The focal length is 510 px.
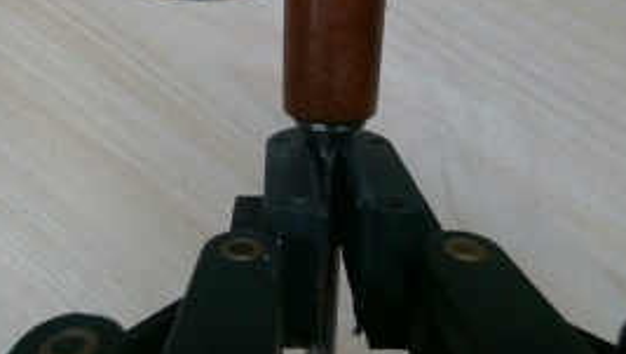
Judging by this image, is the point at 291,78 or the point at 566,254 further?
the point at 566,254

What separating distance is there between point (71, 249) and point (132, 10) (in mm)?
98

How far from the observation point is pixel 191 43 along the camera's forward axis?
199 millimetres

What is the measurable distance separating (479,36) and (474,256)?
153 millimetres

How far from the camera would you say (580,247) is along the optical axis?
0.634 ft

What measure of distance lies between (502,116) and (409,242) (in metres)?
0.14

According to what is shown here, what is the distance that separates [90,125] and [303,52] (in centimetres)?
13.8

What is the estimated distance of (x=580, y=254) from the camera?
0.19 metres

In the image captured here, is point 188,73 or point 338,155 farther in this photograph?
point 188,73

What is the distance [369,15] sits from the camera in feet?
0.27

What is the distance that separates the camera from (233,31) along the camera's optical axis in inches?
7.90

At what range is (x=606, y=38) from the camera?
0.676ft

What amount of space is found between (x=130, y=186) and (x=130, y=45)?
0.06 m

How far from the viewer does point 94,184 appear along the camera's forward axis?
0.621 feet

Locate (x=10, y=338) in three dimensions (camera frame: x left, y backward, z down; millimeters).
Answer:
(108, -180, 58)

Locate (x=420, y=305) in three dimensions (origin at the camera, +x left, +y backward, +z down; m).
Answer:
(-0.016, -0.077, 0.019)

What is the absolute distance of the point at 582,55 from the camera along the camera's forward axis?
0.20 meters

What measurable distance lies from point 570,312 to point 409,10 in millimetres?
127

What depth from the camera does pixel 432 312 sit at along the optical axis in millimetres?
72

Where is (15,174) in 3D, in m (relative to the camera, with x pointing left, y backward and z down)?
(0.114, -0.189, -0.001)
